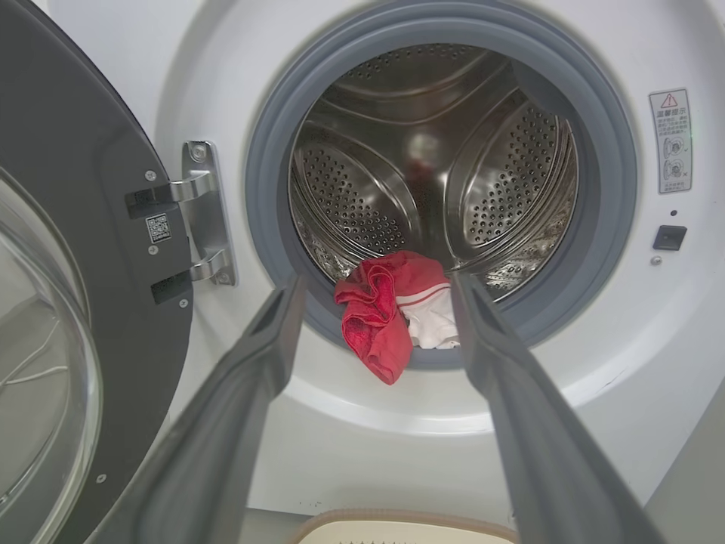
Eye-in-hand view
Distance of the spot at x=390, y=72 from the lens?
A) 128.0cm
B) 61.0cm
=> B)
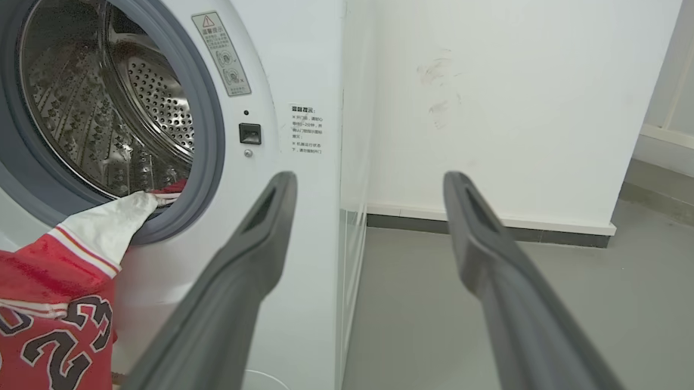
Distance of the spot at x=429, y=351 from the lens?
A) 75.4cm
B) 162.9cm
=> A)
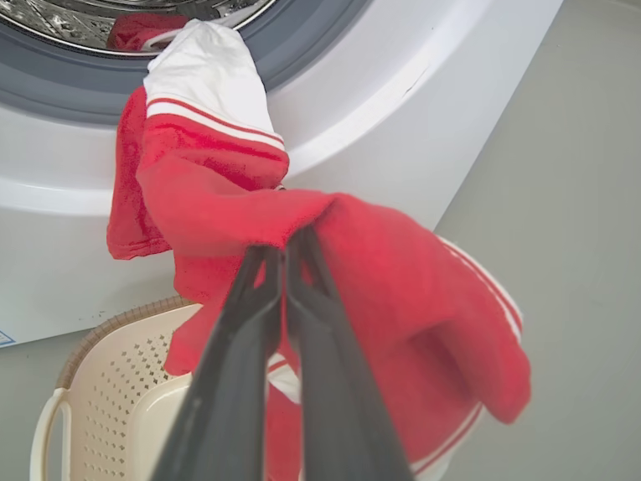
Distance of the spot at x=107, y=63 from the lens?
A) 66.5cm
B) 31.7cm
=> B)
